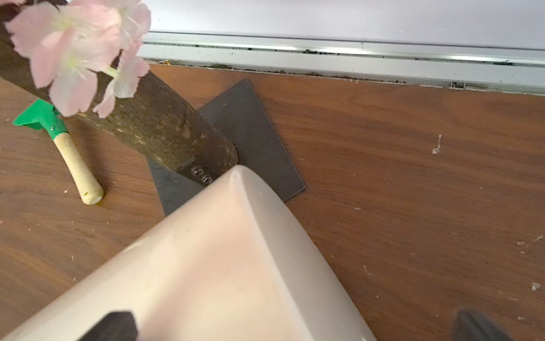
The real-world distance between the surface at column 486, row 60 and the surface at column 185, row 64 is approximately 33.7 cm.
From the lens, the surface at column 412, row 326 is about 29.7 cm away.
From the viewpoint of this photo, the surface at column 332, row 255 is 32.9 cm away.
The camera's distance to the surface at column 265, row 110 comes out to 39.4 cm.
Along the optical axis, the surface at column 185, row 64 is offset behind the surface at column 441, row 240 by 14.4 cm.
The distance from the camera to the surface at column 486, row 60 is 33.5 cm.
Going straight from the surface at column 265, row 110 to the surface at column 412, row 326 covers 23.2 cm.
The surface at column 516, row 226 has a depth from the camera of 29.5 cm.
